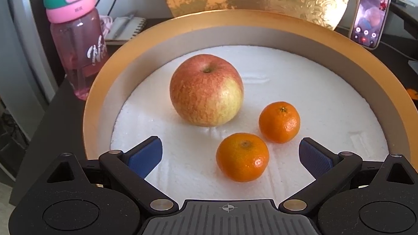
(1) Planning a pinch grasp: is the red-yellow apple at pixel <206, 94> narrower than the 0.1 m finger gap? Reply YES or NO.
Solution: YES
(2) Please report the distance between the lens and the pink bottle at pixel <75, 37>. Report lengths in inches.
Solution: approx. 8.9 in
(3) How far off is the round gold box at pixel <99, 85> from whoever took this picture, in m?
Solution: approx. 0.205 m
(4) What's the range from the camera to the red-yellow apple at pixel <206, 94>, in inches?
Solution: approx. 8.4 in
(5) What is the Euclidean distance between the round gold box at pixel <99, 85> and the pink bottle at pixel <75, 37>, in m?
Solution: approx. 0.086 m
